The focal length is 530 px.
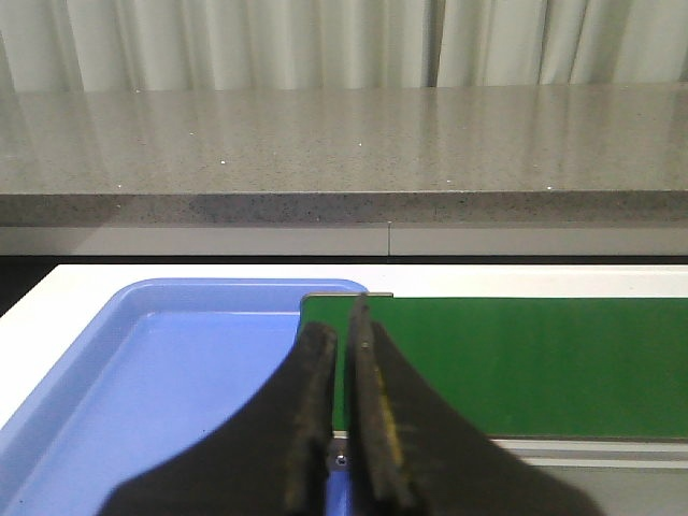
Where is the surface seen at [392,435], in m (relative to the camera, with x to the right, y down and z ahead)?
(0.007, 0.028, 0.074)

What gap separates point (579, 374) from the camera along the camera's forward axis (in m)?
0.353

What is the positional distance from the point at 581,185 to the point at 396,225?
8.34 inches

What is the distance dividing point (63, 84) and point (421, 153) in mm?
891

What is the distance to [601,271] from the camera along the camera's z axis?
60.3 centimetres

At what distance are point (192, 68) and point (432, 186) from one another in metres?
0.771

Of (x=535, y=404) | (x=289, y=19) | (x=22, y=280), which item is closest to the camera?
(x=535, y=404)

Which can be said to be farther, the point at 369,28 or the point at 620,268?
the point at 369,28

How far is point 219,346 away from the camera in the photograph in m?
0.496

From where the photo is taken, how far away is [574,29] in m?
1.068

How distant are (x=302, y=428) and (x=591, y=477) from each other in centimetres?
31.7

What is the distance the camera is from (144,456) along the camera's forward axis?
1.267 ft

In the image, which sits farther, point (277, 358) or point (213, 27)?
point (213, 27)

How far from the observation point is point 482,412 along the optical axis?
12.91 inches

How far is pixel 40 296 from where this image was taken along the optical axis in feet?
1.937

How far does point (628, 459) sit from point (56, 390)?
1.321ft

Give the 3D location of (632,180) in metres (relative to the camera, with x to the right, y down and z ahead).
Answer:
(0.327, -0.062, 0.605)

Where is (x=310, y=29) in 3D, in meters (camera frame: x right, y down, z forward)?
(-0.073, -0.432, 1.118)

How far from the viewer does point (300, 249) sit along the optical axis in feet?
2.086

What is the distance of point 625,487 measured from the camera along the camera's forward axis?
0.324 m

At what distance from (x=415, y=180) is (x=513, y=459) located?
57.2 cm

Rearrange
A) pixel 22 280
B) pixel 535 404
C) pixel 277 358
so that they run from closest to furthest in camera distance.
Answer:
1. pixel 535 404
2. pixel 277 358
3. pixel 22 280
